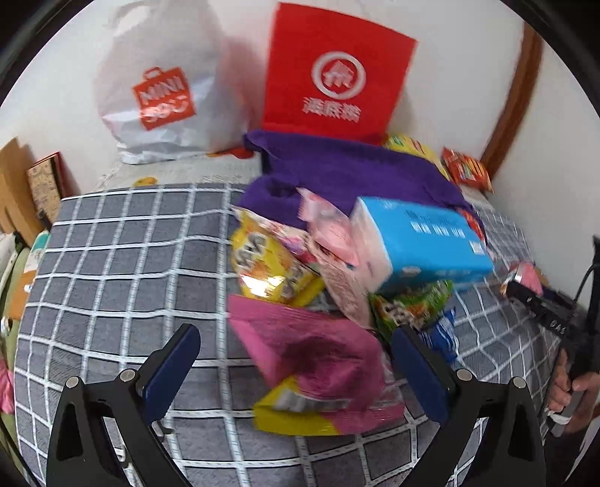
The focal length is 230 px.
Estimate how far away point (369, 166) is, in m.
0.370
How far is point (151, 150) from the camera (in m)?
0.293
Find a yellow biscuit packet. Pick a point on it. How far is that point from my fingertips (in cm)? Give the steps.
Where the fingertips would meet: at (295, 320), depth ≈ 13.1 cm
Yellow biscuit packet: at (269, 274), depth ≈ 16.0 cm
Ahead = object depth - fingertip depth = 16.0 - 13.1 = 2.9 cm
Right of the fingertips ≈ -1.8 cm
Down from the fingertips ≈ -2.5 cm
Distance = sqrt(ahead^2 + right^2 + down^2) = sqrt(2.9^2 + (-1.8)^2 + (-2.5)^2) = 4.2 cm
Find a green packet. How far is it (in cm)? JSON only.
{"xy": [417, 306], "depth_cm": 15.5}
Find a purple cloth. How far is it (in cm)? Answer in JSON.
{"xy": [340, 171], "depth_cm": 34.1}
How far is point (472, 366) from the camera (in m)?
0.159
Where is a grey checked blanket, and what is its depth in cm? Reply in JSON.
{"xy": [134, 264], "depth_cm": 18.2}
